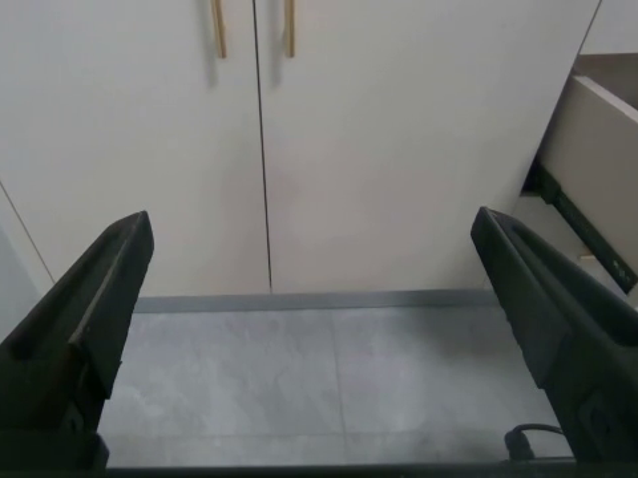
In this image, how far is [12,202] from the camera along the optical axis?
639mm

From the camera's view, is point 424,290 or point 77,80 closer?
point 77,80

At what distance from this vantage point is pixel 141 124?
0.581 m

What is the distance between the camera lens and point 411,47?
556mm

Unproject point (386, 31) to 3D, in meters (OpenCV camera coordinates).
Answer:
(0.082, -0.256, 0.540)

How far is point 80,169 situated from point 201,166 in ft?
0.591

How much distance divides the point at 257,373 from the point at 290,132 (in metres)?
0.485

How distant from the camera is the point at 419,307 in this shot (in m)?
0.976

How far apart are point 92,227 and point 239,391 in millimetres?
405

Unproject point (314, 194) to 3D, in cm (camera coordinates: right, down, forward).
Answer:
(-0.8, -7.1, 69.6)

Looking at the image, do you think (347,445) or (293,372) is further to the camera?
(293,372)

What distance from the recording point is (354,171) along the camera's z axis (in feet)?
2.212

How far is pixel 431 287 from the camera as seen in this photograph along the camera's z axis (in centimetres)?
87.2

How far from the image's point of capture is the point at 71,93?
54.2cm

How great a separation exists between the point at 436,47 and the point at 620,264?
350mm

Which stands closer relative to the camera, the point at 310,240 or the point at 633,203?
the point at 633,203

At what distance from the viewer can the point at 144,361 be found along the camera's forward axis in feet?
2.775

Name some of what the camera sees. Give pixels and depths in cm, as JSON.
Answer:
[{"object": "cabinet doors", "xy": [257, 80], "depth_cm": 56.3}]
